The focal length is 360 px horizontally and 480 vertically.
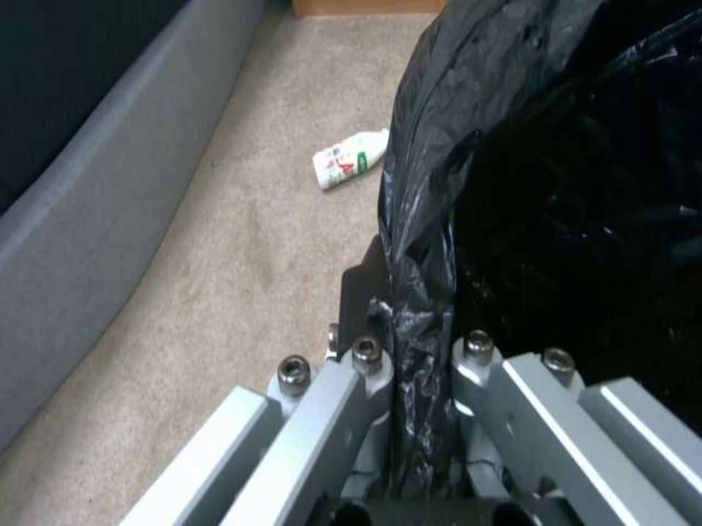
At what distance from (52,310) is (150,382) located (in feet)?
0.46

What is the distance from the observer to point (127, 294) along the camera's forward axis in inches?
22.35

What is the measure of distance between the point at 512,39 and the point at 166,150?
24.35 inches

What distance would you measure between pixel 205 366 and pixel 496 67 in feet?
1.58

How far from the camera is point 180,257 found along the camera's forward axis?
1.963 feet

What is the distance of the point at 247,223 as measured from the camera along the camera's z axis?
0.61m

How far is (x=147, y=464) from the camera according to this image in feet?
1.45

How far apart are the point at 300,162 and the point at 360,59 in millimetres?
264

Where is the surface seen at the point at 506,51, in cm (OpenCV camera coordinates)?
(4.6, -4.9, 10.6)

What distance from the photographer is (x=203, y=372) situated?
19.29 inches

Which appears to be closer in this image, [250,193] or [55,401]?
[55,401]

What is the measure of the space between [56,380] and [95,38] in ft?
1.19

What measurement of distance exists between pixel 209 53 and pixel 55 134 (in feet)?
1.05

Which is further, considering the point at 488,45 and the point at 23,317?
the point at 23,317

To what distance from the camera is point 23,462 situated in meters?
0.47

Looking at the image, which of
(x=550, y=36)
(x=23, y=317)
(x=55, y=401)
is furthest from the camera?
(x=55, y=401)

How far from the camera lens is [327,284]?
0.53m

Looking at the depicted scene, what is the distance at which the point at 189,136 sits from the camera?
66.1 centimetres

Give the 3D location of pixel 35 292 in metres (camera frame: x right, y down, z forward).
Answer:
(-0.392, 0.021, 0.444)

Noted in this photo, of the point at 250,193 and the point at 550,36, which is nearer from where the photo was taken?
the point at 550,36

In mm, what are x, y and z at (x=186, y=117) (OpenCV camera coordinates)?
(-295, -205, 643)

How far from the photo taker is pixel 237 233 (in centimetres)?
60.3

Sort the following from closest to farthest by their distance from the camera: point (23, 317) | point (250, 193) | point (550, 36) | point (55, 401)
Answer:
1. point (550, 36)
2. point (23, 317)
3. point (55, 401)
4. point (250, 193)
